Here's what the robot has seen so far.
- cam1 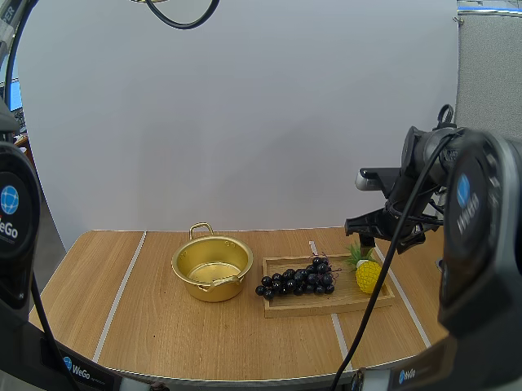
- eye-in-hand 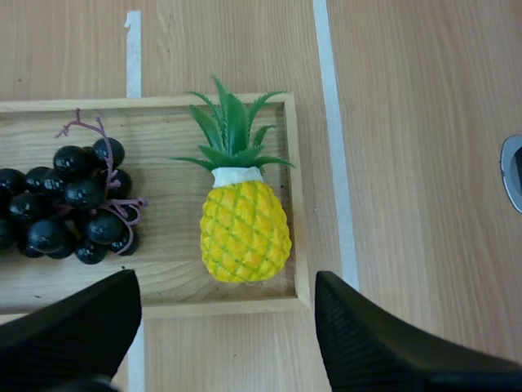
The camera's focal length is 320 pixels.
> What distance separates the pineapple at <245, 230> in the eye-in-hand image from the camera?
0.183m.
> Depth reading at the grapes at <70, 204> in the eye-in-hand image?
0.196m.
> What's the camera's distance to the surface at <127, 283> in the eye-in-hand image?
0.109m.
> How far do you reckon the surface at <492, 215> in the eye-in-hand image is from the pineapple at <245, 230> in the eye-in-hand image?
0.209m.
